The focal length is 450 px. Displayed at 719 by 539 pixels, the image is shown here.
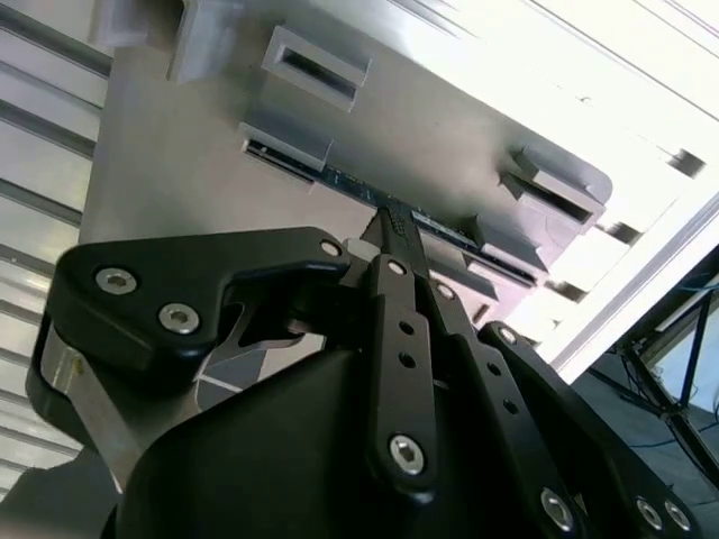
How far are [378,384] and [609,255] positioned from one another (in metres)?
0.194

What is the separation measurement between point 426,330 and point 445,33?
0.429ft

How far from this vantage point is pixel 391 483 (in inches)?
2.38

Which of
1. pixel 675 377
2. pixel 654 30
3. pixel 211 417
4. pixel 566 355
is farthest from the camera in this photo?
pixel 675 377

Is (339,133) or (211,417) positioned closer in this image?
(211,417)

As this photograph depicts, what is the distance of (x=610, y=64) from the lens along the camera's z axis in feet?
0.583

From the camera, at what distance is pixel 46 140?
0.668 feet

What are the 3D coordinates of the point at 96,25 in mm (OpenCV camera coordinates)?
(-82, -76, 138)

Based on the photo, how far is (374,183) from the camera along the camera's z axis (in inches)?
7.96

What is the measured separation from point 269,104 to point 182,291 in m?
0.126

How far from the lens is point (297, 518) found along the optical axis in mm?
57

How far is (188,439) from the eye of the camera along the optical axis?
0.060 metres

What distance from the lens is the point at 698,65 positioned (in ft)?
0.580

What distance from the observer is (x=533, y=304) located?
0.242 meters

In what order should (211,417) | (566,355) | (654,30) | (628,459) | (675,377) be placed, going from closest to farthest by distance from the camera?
1. (211,417)
2. (628,459)
3. (654,30)
4. (566,355)
5. (675,377)

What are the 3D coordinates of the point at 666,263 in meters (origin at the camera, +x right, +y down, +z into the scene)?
(0.157, -0.001, 0.224)

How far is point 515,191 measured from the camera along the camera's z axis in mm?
184

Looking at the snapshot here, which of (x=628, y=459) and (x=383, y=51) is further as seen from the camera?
(x=383, y=51)

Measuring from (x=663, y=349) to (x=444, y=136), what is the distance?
126.0 centimetres

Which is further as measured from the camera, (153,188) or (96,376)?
(153,188)

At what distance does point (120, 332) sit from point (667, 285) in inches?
10.10

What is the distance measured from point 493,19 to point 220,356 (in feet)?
0.524

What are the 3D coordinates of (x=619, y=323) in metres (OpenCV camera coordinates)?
(0.145, 0.032, 0.245)
